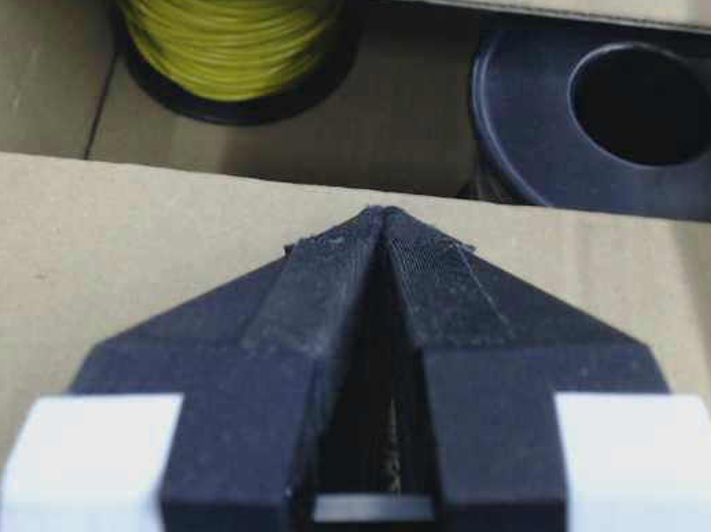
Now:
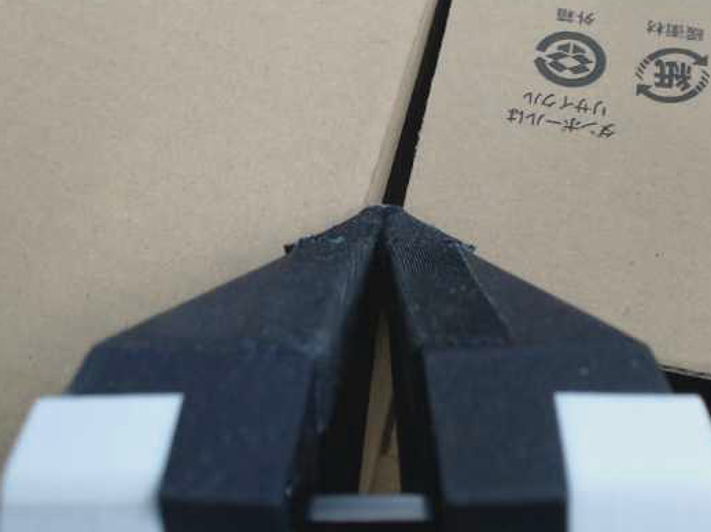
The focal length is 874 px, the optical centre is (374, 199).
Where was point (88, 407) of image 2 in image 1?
on the gripper
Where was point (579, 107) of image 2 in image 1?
out of view
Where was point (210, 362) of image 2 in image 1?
on the gripper
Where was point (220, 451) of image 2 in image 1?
on the gripper
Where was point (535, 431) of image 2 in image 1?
on the gripper
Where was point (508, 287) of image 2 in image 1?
on the gripper
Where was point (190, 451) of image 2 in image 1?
on the gripper
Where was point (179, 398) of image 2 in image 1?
on the gripper
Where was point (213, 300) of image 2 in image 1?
on the gripper
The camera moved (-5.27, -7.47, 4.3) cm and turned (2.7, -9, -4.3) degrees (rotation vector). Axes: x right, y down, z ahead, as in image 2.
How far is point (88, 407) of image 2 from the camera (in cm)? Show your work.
Same point in image 1: it moves with the camera, so can't triangulate
Depth ≈ 7.0 cm
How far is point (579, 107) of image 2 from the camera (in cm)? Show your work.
Same point in image 1: out of view, so can't triangulate
Depth ≈ 17.9 cm
